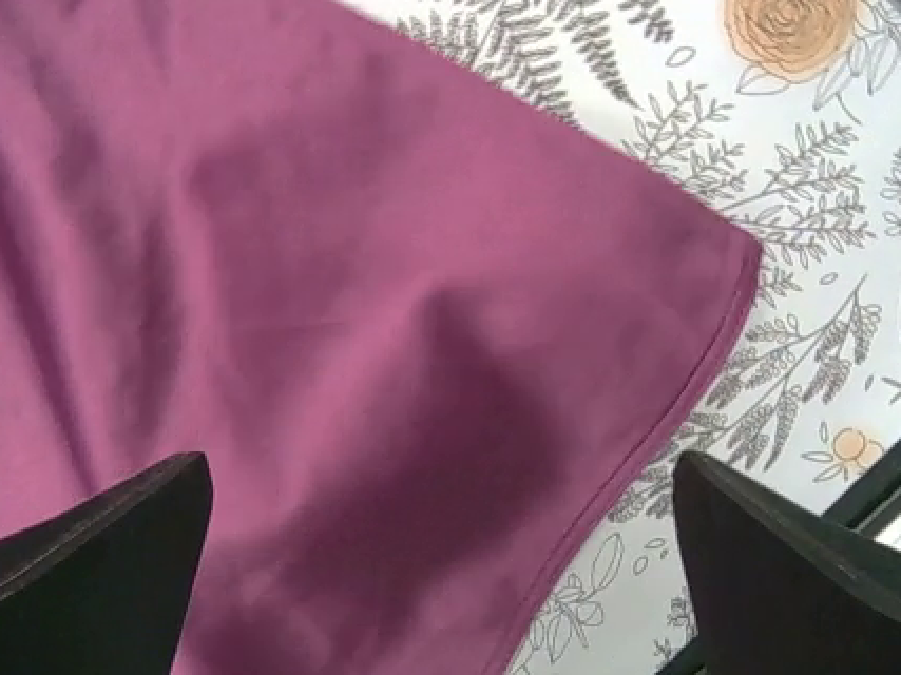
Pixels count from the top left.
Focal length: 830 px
Operator: Quick one: fingertip distance to the cloth at (123, 205), in centimeters? No need to be exact.
Robot: 17
